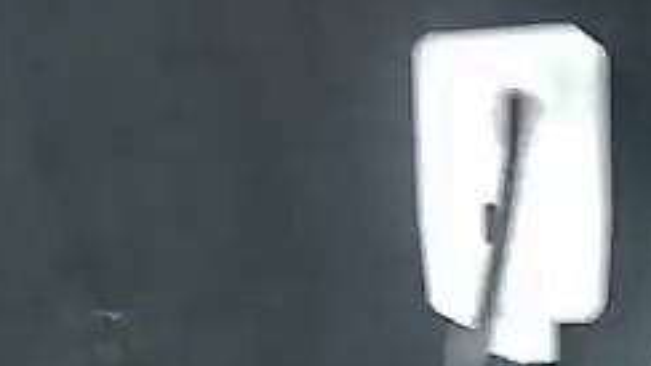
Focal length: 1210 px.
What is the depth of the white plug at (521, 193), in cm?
20.4
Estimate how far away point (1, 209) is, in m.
0.228
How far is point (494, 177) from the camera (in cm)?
19.8
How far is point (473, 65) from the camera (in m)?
0.194
